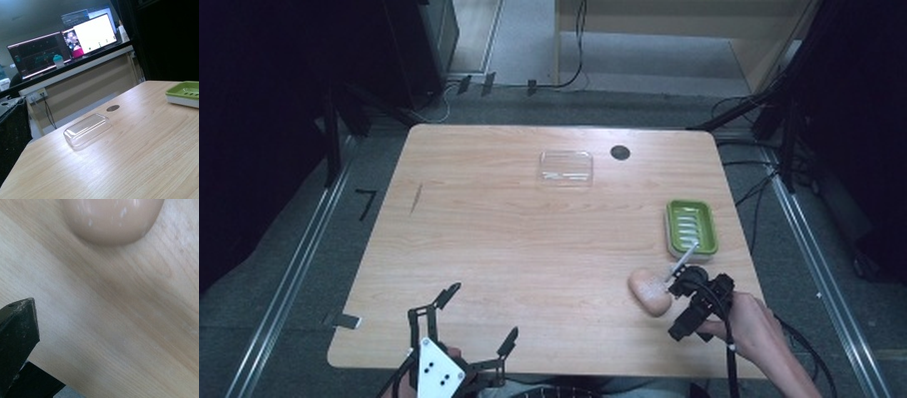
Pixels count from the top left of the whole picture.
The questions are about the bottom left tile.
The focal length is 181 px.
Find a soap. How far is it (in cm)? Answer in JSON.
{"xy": [112, 220], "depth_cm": 9.1}
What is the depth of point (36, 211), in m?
0.111
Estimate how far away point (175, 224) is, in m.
0.116
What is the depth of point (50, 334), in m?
0.139
